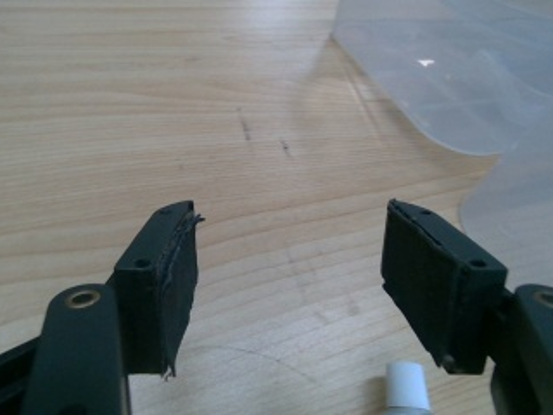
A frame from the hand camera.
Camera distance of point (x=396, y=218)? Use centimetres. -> 9.6 cm
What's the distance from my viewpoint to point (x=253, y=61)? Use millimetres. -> 266 mm
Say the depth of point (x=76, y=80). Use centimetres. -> 22.0 cm
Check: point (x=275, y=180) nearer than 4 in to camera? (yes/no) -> no
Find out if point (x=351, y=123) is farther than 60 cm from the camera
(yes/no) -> no
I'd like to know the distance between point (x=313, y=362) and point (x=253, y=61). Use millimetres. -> 204 mm
